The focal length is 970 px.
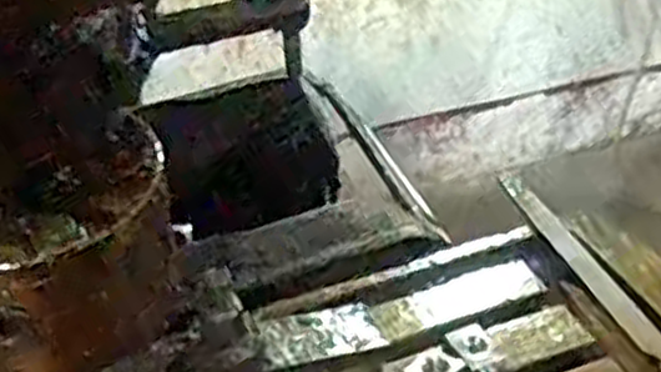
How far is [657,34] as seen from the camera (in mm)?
2172

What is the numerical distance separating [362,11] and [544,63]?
1.633ft

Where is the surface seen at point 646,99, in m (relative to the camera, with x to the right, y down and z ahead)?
(0.728, -0.201, 2.268)

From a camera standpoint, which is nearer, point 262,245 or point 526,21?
point 262,245

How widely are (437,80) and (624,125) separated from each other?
529 millimetres

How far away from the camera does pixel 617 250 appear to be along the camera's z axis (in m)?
0.687

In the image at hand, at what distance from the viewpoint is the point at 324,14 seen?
180.1cm

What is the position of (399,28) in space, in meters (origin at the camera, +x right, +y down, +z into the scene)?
(0.135, -0.310, 1.899)

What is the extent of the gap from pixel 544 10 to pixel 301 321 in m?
1.604

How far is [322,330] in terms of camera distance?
1.863 feet

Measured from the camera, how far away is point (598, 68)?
85.50 inches

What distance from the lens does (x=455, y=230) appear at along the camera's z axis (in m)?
2.197

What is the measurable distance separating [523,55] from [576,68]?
0.159 meters

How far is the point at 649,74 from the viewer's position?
2228 mm

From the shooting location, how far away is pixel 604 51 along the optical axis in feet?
7.077

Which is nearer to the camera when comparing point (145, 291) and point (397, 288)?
point (145, 291)

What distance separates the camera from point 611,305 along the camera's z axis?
64.8 cm

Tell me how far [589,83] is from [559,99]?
7.4 centimetres

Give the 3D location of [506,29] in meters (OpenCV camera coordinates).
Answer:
(0.365, -0.325, 2.021)

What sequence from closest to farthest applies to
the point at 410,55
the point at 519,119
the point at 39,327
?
the point at 39,327
the point at 410,55
the point at 519,119

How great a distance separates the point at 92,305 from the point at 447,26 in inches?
59.68

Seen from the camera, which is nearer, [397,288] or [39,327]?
[39,327]

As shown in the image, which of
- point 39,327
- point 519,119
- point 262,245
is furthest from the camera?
point 519,119
